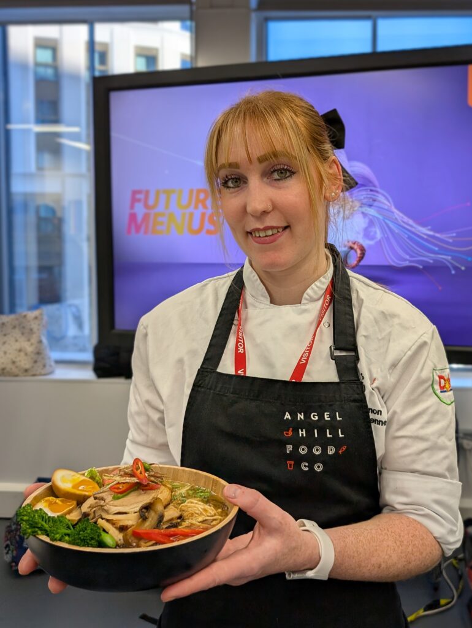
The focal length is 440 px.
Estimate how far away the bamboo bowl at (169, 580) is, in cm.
44.9
